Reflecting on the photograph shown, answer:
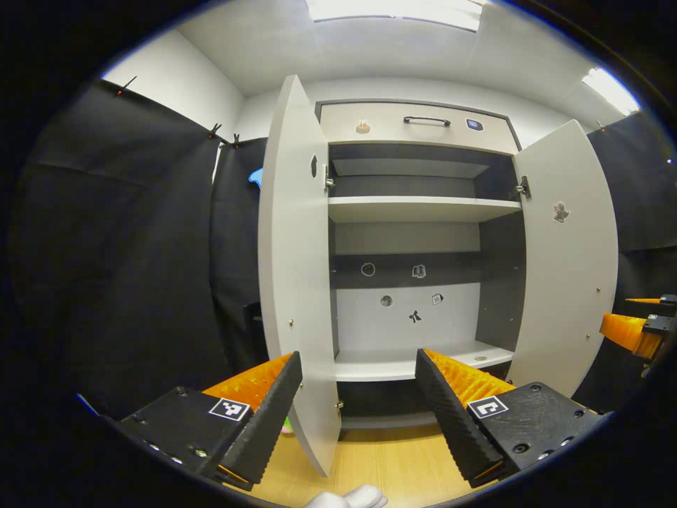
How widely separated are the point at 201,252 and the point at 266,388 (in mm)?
844

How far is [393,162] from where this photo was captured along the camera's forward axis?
0.52 meters

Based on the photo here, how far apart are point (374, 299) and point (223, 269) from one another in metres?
0.62

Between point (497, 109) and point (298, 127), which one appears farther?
point (497, 109)

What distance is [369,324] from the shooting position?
66.5cm

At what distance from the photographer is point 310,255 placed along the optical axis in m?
0.30

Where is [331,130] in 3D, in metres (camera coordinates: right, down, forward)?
(-0.021, -0.290, 0.399)

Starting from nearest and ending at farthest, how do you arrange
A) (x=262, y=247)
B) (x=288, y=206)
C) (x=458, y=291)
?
1. (x=262, y=247)
2. (x=288, y=206)
3. (x=458, y=291)

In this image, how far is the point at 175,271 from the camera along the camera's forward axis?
64.1cm

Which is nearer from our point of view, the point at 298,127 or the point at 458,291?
the point at 298,127

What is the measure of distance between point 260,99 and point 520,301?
80.18 inches

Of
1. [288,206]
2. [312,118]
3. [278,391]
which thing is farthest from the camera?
[312,118]

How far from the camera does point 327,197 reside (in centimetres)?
43.2

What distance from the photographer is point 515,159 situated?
1.134 feet

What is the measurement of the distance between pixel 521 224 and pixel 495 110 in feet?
4.26

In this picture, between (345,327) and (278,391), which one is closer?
(278,391)

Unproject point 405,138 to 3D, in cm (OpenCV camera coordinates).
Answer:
(13.1, -27.0, 38.7)

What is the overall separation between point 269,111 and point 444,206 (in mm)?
1485

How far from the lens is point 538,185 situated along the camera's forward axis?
29.3cm

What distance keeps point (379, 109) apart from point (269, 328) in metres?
0.50

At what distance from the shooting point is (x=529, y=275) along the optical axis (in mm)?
347

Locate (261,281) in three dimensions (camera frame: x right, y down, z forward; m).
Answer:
(-0.065, 0.026, 0.180)

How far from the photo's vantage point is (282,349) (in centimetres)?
18.0
